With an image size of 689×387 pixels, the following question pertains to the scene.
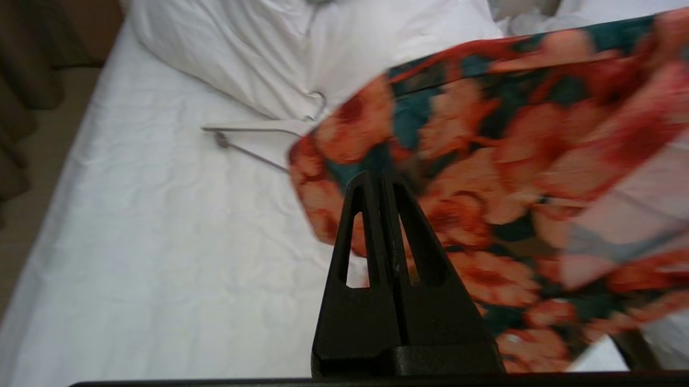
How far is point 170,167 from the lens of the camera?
0.83 metres

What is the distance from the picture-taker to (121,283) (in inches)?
25.51

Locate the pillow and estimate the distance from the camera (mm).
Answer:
[258, 59], 907 mm

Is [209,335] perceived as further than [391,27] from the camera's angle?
No

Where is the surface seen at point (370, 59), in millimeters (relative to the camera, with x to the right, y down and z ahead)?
(62, -358, 895)

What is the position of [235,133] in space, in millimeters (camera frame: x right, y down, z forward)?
(-293, -174, 924)

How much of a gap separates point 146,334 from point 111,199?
1.035 feet

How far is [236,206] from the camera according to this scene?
0.81m

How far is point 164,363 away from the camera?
58.3 centimetres

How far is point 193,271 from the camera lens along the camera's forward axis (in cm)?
69.1

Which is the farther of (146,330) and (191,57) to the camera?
(191,57)

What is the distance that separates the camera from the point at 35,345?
1.848 ft

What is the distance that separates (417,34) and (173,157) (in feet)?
2.34

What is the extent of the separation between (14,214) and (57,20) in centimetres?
86.3

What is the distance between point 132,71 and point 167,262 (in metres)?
0.62

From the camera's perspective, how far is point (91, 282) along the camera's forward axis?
0.64 m

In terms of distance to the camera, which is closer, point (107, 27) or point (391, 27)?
point (391, 27)

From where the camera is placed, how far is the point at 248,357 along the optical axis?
1.999 ft
